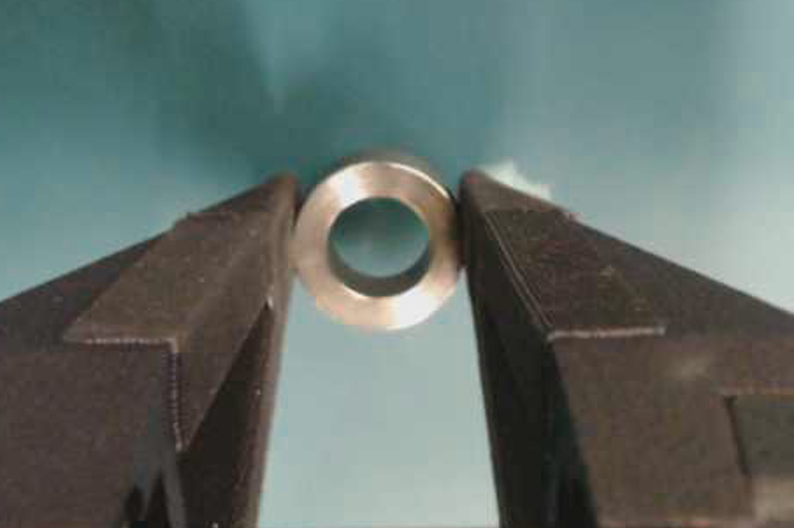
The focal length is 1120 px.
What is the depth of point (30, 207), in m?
0.157
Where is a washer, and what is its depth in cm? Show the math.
Position in the image: (376, 300)
Edges: (375, 160), (375, 328)
Size in the image = 328 - 160 = 168 px
Real size ≈ 2.5 cm
Depth = focal length * real size / size in the image = 1120 * 2.5 / 168 = 16.7 cm
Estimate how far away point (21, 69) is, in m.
0.151
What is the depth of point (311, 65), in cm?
15.2
